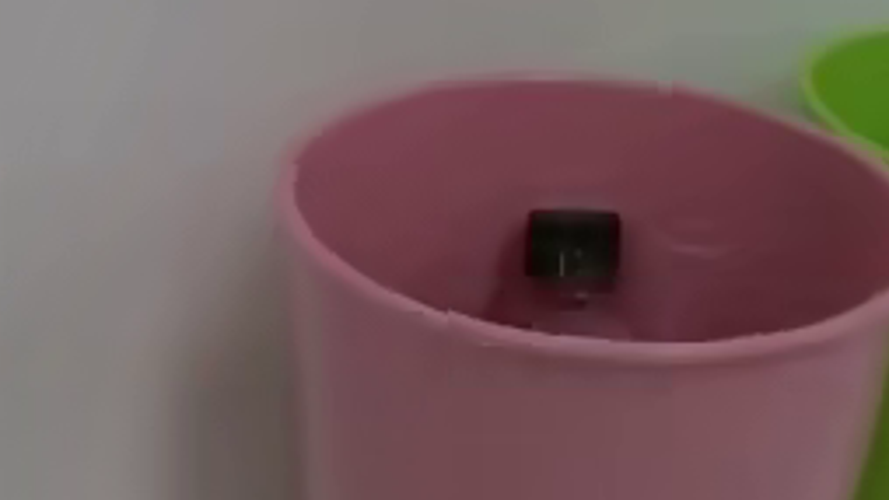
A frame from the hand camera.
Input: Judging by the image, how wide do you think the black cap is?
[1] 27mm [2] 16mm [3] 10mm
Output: 1
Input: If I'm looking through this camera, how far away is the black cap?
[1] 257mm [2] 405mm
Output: 2
